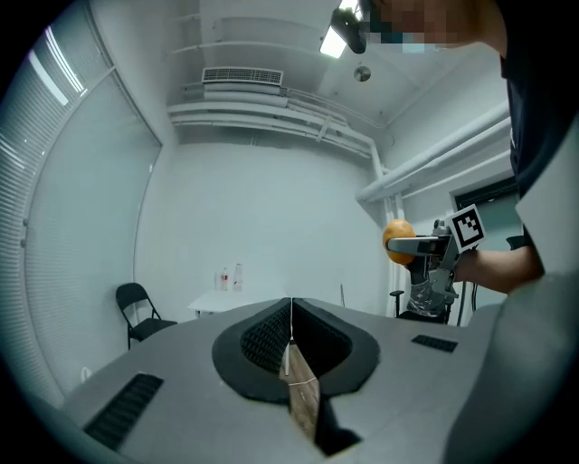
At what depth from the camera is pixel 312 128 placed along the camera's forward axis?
1.667 metres

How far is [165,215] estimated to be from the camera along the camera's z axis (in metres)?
1.382

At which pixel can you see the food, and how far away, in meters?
[397,228], 0.237 meters

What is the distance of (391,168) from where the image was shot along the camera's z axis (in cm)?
178.8

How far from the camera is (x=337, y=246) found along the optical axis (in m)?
1.906

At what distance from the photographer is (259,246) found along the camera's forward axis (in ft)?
5.345

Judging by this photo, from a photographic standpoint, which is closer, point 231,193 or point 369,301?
point 231,193

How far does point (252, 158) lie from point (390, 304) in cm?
299.4

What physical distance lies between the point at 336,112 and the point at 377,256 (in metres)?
2.540

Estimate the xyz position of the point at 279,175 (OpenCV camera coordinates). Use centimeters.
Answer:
(-15.9, -79.9, 186.5)

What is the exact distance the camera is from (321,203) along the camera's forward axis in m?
1.957

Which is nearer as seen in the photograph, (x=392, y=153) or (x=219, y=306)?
(x=219, y=306)

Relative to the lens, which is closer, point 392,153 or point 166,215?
point 166,215

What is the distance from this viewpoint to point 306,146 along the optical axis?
2.090 metres

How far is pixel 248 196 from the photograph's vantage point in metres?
1.701

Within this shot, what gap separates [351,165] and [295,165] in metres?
1.131

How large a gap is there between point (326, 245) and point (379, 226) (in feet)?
3.917

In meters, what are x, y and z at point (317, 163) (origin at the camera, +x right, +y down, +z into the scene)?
(0.439, -1.106, 2.074)
